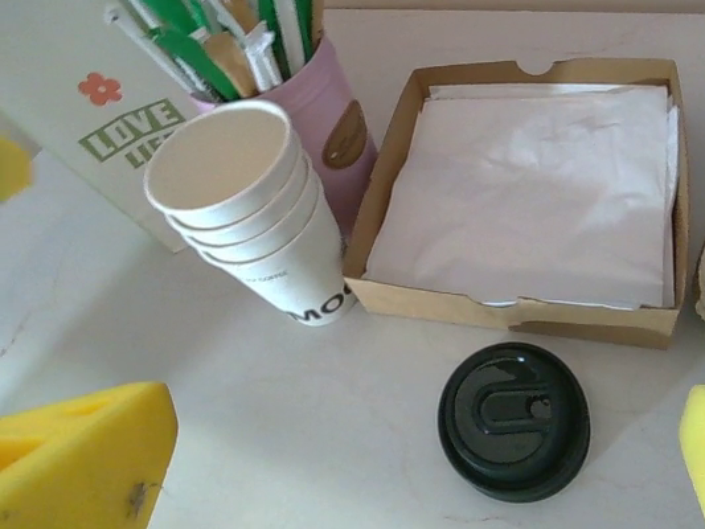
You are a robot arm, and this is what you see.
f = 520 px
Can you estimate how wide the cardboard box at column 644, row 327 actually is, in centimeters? 22.3
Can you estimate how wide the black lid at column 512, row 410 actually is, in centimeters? 8.7
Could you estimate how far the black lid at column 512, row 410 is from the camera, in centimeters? 29.4
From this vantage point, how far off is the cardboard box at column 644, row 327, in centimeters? 30.3
